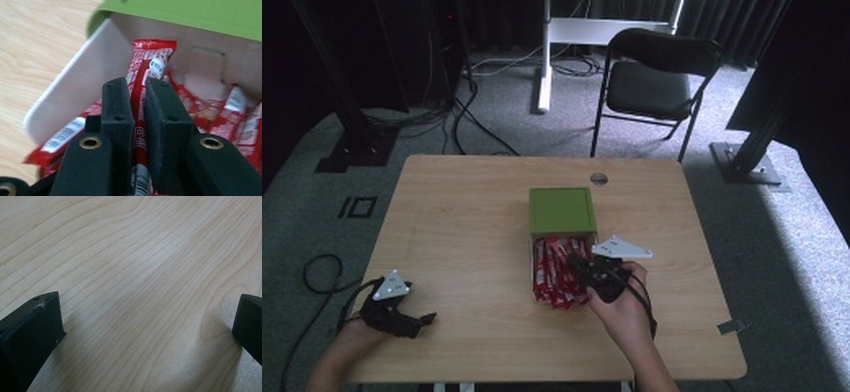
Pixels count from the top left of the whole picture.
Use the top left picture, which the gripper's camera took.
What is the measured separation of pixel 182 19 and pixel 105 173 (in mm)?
131

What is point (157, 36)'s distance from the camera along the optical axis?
224mm

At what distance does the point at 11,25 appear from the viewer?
16.54 inches

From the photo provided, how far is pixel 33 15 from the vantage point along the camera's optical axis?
43.0 centimetres

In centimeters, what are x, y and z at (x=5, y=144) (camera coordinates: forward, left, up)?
(27.9, 13.4, -5.0)

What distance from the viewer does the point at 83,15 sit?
1.347 feet

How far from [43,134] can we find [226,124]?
124 millimetres

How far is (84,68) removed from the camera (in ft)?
0.617

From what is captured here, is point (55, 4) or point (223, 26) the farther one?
point (55, 4)

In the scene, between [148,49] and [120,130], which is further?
[148,49]

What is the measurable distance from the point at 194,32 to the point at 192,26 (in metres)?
0.046

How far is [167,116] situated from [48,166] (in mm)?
94

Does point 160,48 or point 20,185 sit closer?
point 20,185

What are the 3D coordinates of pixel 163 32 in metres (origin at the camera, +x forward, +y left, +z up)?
(0.218, -0.026, 0.053)

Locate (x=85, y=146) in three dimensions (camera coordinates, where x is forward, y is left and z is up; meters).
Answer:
(0.071, 0.012, -0.013)

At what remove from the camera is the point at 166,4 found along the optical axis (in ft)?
0.604

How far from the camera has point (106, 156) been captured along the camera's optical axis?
0.067 m

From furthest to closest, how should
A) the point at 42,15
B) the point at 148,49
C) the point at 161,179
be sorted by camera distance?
the point at 42,15 → the point at 148,49 → the point at 161,179

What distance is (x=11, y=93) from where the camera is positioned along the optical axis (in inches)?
12.80

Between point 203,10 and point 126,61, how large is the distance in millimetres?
85

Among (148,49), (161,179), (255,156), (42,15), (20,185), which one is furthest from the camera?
(42,15)

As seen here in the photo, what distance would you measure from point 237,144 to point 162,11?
0.331 ft

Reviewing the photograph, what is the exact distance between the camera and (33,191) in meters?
0.062
